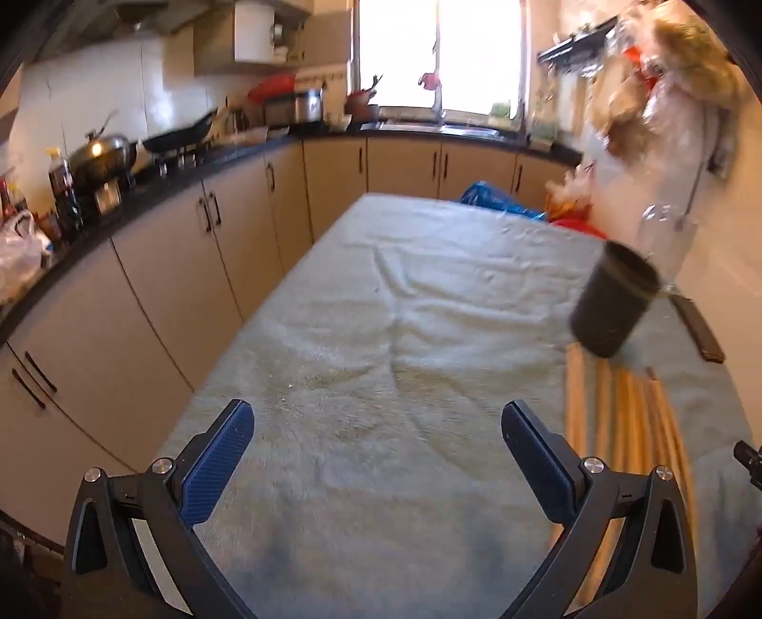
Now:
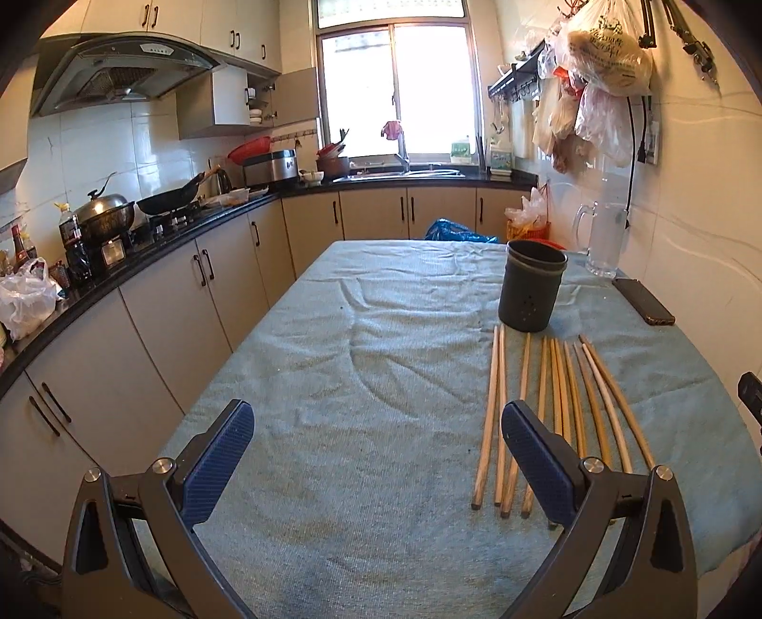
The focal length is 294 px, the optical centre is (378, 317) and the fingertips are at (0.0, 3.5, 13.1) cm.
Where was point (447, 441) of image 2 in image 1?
[520, 517]
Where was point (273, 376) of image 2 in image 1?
[282, 395]
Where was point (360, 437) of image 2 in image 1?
[408, 512]
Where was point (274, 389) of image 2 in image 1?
[283, 418]
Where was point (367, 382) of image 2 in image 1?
[417, 419]
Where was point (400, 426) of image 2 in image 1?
[463, 495]
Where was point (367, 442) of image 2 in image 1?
[418, 519]
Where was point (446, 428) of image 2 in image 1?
[520, 499]
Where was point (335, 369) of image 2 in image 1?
[370, 392]
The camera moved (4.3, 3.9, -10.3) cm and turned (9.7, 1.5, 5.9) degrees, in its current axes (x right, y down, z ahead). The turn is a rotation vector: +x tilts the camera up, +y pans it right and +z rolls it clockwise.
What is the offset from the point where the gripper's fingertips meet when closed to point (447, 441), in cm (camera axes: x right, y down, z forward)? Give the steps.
In image 1: (520, 517)
Lens distortion: too large to triangulate
Estimated depth ≈ 22.2 cm
Right of the camera ≈ 5.6 cm
Down from the camera ≈ 10.2 cm
Offset = (right, down, depth) − fingertips = (5.6, 10.2, 22.2) − (0.0, 3.5, 13.1) = (5.6, 6.7, 9.1) cm
Between the fingers? no
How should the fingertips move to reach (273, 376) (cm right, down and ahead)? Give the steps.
In image 1: (282, 395)
Lens distortion: small
With the camera's turn undone = (282, 395) rotated by (-9.7, -1.5, -5.9) degrees = (279, 463)
Disparity in y = 463 − 376 = 87 px
Pixels from centre = 463 − 317 = 146 px
Depth = (focal length × move down − pixels from centre × move ahead) ÷ disparity = (294 × 3.9 − 146 × (-10.3)) ÷ 87 = (1146.6 − (-1503.8)) ÷ 87 = 2650.4 ÷ 87 = 30.5 cm
Right of the camera ≈ -11.7 cm
Down from the camera ≈ 6.5 cm
Offset = (right, down, depth) − fingertips = (-11.7, 6.5, 30.5) − (0.0, 3.5, 13.1) = (-11.7, 3.0, 17.4) cm
Between the fingers? no
